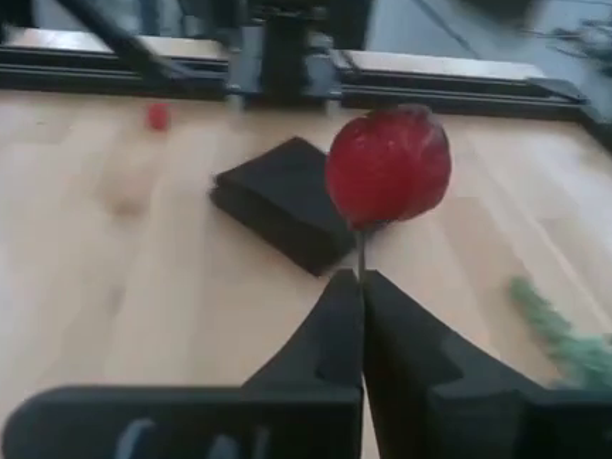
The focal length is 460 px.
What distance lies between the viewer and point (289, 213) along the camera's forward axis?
1.042 feet

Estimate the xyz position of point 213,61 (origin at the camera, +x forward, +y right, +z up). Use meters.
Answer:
(0.541, -0.110, 0.199)

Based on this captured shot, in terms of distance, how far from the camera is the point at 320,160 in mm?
388

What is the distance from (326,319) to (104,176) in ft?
1.153

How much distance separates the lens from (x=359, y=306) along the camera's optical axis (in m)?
0.085

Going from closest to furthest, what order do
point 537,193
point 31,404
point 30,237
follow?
point 31,404
point 30,237
point 537,193

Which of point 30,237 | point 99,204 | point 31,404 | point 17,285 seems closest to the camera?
point 31,404

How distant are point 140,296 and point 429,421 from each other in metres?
0.266

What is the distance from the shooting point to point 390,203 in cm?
9.0

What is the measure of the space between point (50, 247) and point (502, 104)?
489 mm

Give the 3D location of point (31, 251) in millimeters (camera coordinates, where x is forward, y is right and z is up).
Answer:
(309, -186, -15)

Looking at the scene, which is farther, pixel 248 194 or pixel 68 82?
pixel 68 82

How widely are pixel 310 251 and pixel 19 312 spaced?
182mm

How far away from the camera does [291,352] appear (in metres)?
0.068

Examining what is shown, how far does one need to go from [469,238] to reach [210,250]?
0.665ft

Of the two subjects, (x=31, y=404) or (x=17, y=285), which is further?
(x=17, y=285)

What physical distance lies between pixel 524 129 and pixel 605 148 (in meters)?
0.087

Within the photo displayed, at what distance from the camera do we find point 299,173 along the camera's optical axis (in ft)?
1.189

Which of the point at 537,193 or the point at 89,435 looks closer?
the point at 89,435

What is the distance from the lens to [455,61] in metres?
0.651

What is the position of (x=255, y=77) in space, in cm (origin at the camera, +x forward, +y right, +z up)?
(49.6, -5.5, 16.5)

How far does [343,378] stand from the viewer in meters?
0.060

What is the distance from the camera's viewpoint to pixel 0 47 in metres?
0.497
